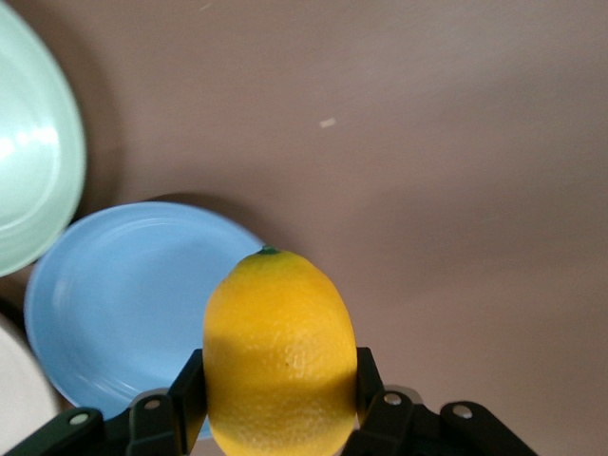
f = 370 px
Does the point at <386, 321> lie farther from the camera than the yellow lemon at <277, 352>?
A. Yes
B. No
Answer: A
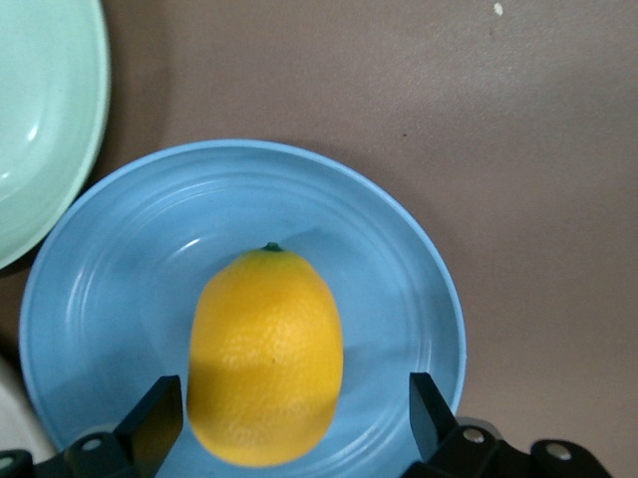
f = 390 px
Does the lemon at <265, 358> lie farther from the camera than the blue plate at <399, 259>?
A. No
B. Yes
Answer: A
